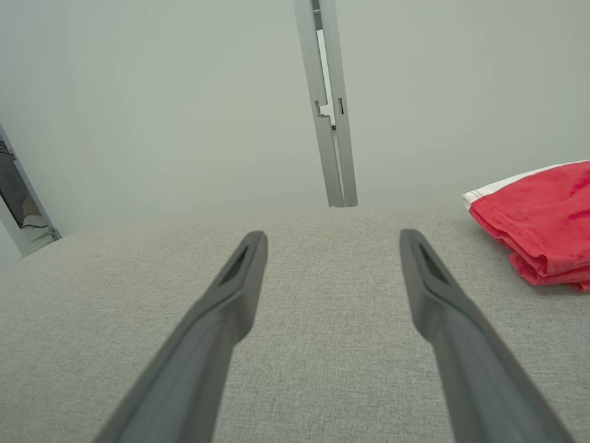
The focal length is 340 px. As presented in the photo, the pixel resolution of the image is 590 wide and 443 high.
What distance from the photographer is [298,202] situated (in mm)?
889

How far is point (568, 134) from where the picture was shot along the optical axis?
631mm

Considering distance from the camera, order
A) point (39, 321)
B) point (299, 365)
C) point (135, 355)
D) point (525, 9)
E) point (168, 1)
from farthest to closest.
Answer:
1. point (168, 1)
2. point (525, 9)
3. point (39, 321)
4. point (135, 355)
5. point (299, 365)

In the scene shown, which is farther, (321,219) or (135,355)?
(321,219)

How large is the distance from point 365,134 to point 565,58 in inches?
16.00

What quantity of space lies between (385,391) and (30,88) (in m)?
1.198

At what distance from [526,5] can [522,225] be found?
51.7cm

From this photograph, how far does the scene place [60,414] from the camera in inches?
11.10

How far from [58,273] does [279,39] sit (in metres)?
0.601

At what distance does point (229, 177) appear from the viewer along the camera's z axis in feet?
2.999

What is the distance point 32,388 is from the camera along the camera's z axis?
31.2 cm

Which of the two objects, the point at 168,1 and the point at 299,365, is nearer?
the point at 299,365

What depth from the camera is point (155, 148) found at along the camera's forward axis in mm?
937

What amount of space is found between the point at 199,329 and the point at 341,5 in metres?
0.744

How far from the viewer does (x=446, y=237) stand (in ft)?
1.245

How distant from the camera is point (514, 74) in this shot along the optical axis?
0.612 meters

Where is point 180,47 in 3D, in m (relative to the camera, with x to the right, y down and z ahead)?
(-0.265, -0.407, 0.786)

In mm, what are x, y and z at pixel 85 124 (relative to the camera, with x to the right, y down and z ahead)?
(-588, -272, 966)

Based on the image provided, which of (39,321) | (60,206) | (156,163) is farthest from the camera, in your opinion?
(60,206)

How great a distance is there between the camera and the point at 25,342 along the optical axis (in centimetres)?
37.3

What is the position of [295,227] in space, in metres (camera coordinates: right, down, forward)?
(0.002, 0.008, 0.486)

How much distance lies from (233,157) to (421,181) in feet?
1.563

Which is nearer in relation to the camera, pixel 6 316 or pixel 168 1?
pixel 6 316
